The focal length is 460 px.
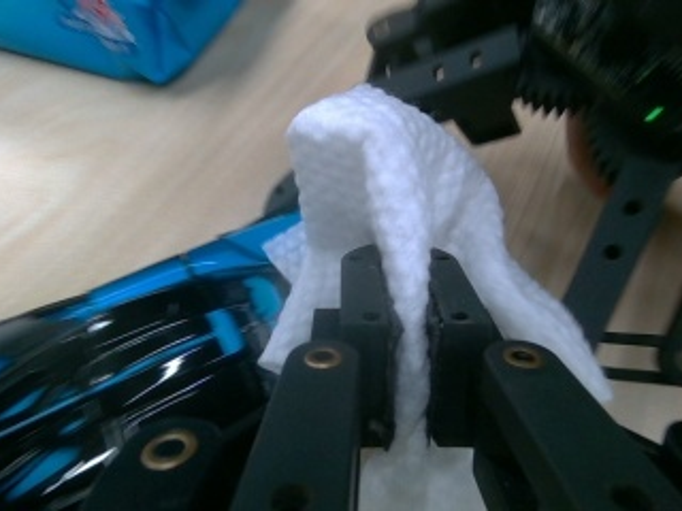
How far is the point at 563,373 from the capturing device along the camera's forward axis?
0.06 metres

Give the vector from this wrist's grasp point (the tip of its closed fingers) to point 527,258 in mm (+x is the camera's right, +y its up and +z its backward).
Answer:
(55, 5, -54)

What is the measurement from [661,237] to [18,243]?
23.1 centimetres

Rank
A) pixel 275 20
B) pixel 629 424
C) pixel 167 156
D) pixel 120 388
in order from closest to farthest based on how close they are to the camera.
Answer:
pixel 120 388, pixel 629 424, pixel 167 156, pixel 275 20

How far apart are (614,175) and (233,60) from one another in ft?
0.55

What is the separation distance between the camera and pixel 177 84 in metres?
0.20

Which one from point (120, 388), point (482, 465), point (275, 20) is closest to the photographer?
point (482, 465)

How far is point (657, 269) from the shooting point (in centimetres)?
17.0

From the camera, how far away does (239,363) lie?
93 millimetres

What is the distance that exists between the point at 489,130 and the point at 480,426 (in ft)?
0.33

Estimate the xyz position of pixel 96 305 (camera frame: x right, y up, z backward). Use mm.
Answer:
(-57, -12, -107)

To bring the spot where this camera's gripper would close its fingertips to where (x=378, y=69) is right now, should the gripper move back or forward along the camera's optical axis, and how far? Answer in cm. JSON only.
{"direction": "forward", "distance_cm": 2.5}

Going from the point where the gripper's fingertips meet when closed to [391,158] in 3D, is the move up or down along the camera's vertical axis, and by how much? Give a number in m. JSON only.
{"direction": "up", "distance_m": 0.024}

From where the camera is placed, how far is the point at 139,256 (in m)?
0.15

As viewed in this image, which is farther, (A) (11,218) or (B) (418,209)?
(A) (11,218)

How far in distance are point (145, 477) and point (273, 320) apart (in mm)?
50

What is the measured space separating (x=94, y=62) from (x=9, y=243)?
0.08 meters

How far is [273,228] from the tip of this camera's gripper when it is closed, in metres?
0.04

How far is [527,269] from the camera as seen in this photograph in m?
0.16

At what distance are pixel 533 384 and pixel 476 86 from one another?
0.09 m

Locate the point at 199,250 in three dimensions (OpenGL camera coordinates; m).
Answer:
(-0.037, 0.001, -0.123)

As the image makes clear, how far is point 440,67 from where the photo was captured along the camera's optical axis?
122 millimetres

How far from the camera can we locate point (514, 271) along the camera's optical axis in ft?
0.32

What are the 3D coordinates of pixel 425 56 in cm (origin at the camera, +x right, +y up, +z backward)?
(2.4, 5.7, -13.2)

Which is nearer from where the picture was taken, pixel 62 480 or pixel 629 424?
pixel 62 480

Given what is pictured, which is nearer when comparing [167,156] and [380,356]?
[380,356]

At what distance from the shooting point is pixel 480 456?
7.0 cm
